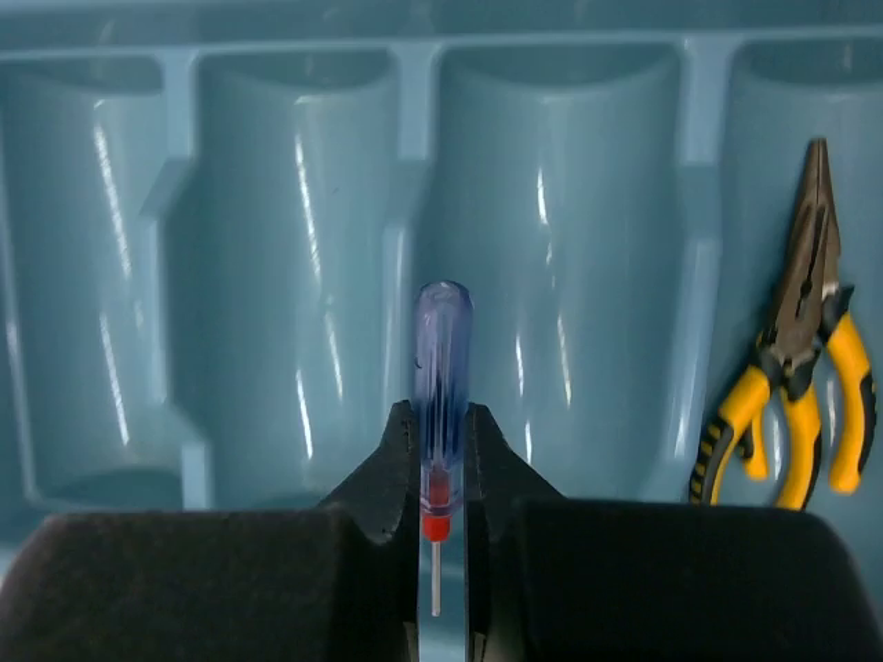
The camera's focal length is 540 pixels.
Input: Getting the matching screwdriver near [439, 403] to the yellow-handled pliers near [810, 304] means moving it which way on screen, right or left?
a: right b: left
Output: a
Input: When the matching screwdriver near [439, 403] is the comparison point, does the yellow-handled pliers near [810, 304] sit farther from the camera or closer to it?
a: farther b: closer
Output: a
